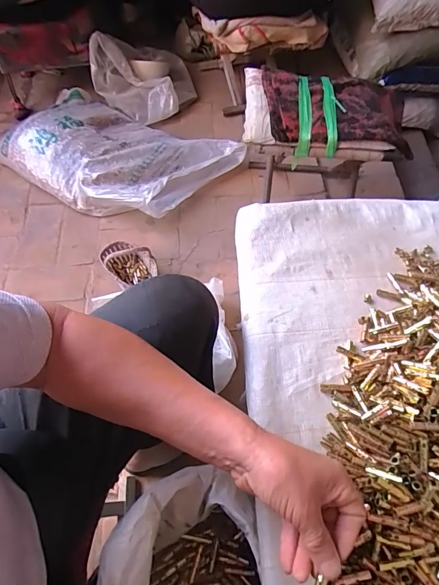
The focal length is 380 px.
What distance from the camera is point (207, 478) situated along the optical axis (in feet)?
1.49

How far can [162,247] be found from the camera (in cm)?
109.4

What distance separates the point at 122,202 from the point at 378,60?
1060 mm

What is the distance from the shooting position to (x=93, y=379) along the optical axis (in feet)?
1.19

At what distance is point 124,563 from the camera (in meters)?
0.39

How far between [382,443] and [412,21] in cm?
146.8

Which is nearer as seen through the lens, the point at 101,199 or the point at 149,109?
the point at 101,199

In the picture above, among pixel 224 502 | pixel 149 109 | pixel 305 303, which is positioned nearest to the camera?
pixel 224 502

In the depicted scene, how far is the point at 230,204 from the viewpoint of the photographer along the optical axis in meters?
1.19

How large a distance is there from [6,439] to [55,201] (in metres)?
0.91

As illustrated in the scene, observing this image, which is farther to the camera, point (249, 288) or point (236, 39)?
point (236, 39)

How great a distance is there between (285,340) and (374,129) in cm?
63.1

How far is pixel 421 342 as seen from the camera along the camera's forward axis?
1.623ft

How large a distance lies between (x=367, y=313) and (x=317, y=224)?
0.17 m

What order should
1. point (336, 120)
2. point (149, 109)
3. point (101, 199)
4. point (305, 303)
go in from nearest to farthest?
point (305, 303), point (336, 120), point (101, 199), point (149, 109)

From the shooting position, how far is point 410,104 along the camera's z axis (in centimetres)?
151.6

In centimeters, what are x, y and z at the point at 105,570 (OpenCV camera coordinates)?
(-11.8, 28.8, 39.0)

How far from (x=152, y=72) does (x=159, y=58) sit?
0.10 metres

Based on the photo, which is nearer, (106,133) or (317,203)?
(317,203)

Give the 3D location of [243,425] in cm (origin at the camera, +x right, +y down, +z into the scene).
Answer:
(2.3, 12.5, 35.5)

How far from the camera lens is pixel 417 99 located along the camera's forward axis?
1.53 meters

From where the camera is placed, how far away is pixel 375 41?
4.402ft

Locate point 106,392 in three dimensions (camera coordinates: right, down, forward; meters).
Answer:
(-0.109, 0.097, 0.366)
